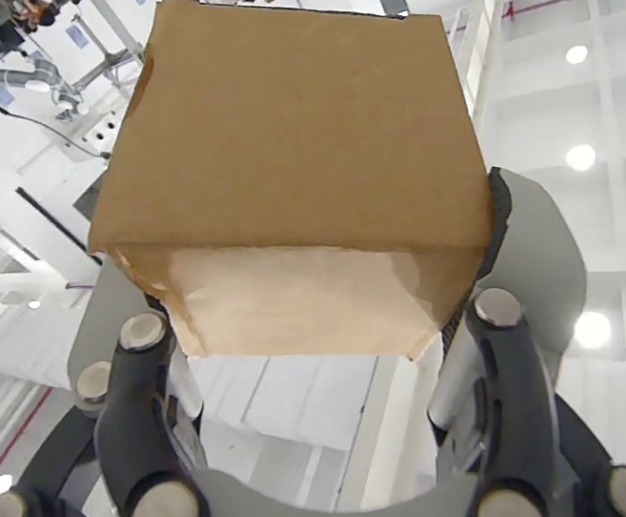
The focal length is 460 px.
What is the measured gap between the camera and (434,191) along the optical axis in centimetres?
9.6

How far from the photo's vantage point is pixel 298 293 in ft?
0.340

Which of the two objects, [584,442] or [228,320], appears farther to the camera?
[228,320]

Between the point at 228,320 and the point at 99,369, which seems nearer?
the point at 99,369

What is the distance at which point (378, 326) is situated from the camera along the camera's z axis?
119 millimetres

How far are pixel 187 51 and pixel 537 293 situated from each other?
9.9cm

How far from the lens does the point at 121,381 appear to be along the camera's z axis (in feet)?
0.271

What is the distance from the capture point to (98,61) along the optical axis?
15.110ft

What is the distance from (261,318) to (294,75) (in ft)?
0.195

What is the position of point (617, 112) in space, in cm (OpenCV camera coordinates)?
(331.8, -157.9, 453.4)

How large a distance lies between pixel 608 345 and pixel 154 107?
435.5cm

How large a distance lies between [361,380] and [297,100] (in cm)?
383.9

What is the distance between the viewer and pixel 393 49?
0.115m

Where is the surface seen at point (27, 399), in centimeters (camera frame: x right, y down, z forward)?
(-299.1, 145.7, 515.1)

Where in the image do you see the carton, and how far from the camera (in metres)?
[289,153], 0.098 metres

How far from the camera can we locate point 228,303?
0.107 metres

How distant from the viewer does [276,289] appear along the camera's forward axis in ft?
0.335

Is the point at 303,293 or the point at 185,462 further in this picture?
the point at 303,293
